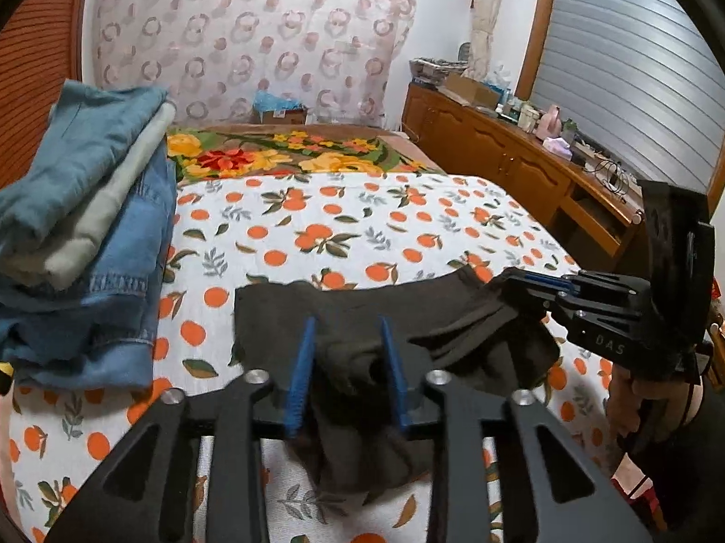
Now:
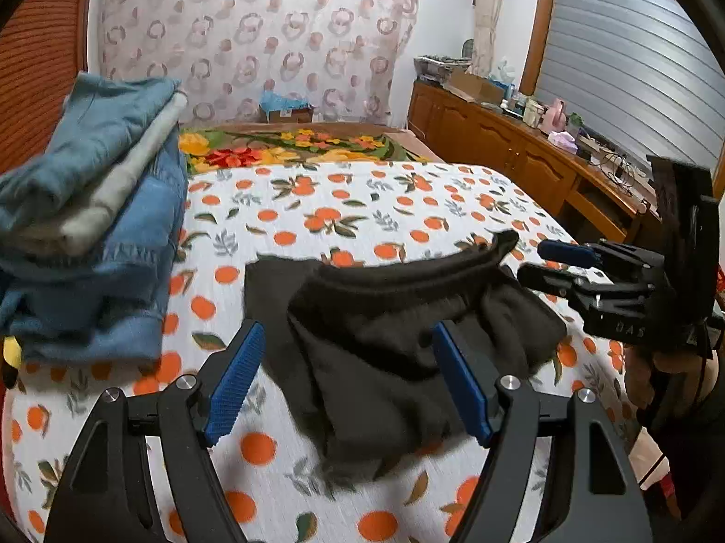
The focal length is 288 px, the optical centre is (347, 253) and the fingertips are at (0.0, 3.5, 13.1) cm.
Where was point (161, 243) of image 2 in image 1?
[149, 269]
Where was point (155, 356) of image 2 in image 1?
[146, 383]
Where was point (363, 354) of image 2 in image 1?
[351, 381]
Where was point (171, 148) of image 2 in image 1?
[159, 163]
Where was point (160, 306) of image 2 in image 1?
[150, 332]
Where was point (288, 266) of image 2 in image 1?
[277, 292]
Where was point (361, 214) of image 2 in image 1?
[353, 232]
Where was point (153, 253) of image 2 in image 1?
[141, 281]
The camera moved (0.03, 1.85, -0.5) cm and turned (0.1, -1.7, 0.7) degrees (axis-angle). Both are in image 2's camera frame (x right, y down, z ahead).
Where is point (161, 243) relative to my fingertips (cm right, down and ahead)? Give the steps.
Match in image 1: (149, 269)
Lens distortion: too large to triangulate
Estimated depth ≈ 16.0 cm
Right of the camera ≈ -12.1 cm
Down from the camera ≈ -0.7 cm
Offset = (right, down, depth) - fingertips = (-12.1, -0.7, 16.0) - (0.0, 3.5, 13.1) = (-12.1, -4.2, 2.9) cm
Between the fingers? no
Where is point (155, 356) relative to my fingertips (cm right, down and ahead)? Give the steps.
Match in image 1: (146, 383)
Lens distortion: too large to triangulate
Estimated depth ≈ 14.1 cm
Right of the camera ≈ -11.9 cm
Down from the camera ≈ 6.4 cm
Offset = (right, down, depth) - fingertips = (-11.9, 6.4, 14.1) - (0.0, 3.5, 13.1) = (-11.9, 2.9, 1.0) cm
Between the fingers? no
